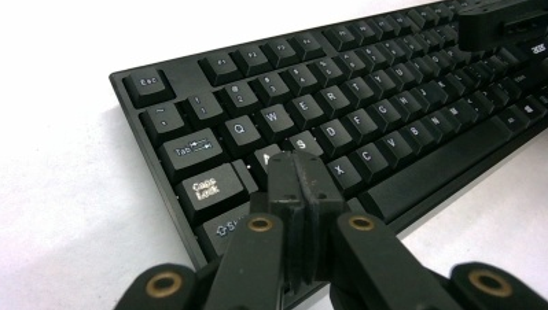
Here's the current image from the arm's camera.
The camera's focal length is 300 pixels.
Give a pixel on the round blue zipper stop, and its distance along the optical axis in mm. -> I can't tell, because I don't see any round blue zipper stop.
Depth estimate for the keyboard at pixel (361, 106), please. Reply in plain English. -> The keyboard at pixel (361, 106) sits about 168 mm away.
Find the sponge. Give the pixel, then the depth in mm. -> I don't see the sponge anywhere in the frame.
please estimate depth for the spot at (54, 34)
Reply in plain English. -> It's 166 mm away.
